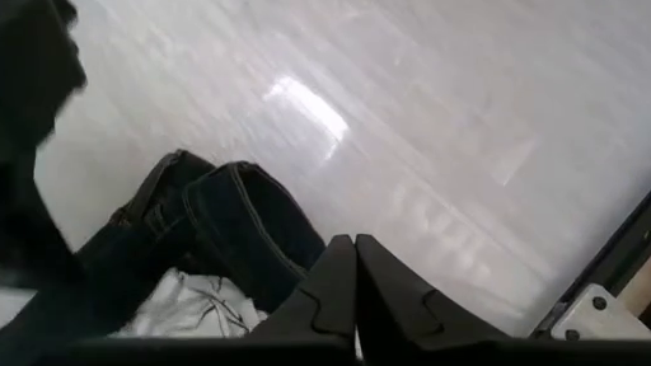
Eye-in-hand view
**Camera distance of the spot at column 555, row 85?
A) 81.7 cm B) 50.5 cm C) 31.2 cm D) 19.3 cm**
C) 31.2 cm

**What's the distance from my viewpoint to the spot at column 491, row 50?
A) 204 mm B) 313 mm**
B) 313 mm

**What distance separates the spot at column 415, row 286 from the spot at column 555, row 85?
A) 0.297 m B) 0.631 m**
A) 0.297 m

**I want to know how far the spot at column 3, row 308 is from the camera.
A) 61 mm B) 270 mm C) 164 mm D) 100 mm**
B) 270 mm

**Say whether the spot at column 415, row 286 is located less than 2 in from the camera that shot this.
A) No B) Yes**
A) No

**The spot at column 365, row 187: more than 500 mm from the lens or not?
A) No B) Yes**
A) No

